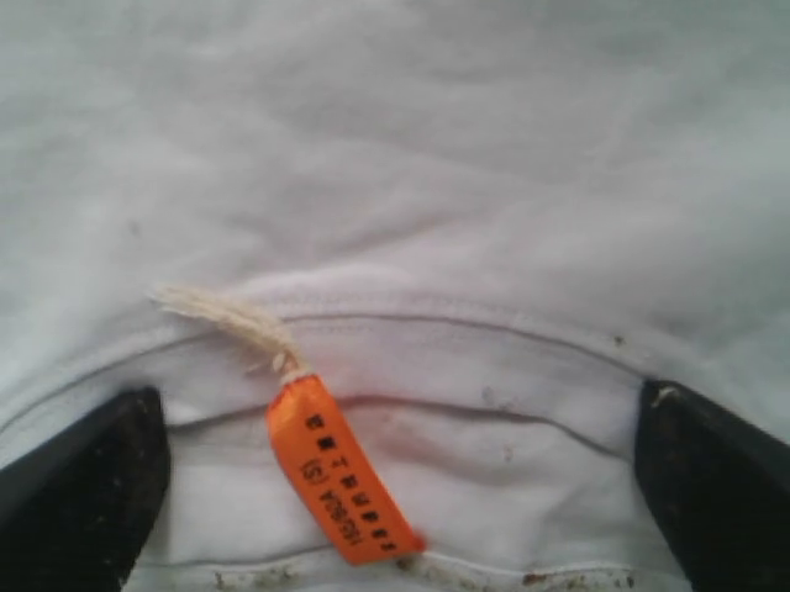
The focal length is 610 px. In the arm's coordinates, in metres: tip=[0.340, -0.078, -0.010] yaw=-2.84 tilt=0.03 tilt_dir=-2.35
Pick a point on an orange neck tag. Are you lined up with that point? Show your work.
Orange neck tag: at (331, 485)
Going straight down, the gripper lands at: (400, 421)
Error right in the image ≈ -0.013 m
Error up in the image ≈ -0.003 m
Image right, in the arm's axes = (cos(yaw), sin(yaw)) = (cos(-2.84), sin(-2.84)) = (-0.955, -0.297)
Image up, in the arm's axes = (-sin(yaw), cos(yaw)) = (0.297, -0.955)
Move = error right × image right + error up × image up = -0.013 × (-0.955, -0.297) + (-0.003) × (0.297, -0.955) = (0.012, 0.007) m
Target = tip + move = (0.340, -0.078) + (0.012, 0.007) = (0.352, -0.071) m
Distance to move = √(0.012² + 0.007²) = 0.014 m
Lined up (within 0.02 m)? 0.014 < 0.02, so yes
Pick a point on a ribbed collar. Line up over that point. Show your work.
Ribbed collar: at (519, 339)
Going straight down, the gripper lands at: (400, 421)
Error right in the image ≈ 0.023 m
Error up in the image ≈ 0.018 m
Image right, in the arm's axes = (cos(yaw), sin(yaw)) = (cos(-2.84), sin(-2.84)) = (-0.955, -0.297)
Image up, in the arm's axes = (-sin(yaw), cos(yaw)) = (0.297, -0.955)
Move = error right × image right + error up × image up = 0.023 × (-0.955, -0.297) + 0.018 × (0.297, -0.955) = (-0.017, -0.024) m
Target = tip + move = (0.340, -0.078) + (-0.017, -0.024) = (0.323, -0.102) m
Distance to move = √((-0.017)² + (-0.024)²) = 0.029 m
Lined up before moving (within 0.02 m)? 0.029 ≥ 0.02, so no
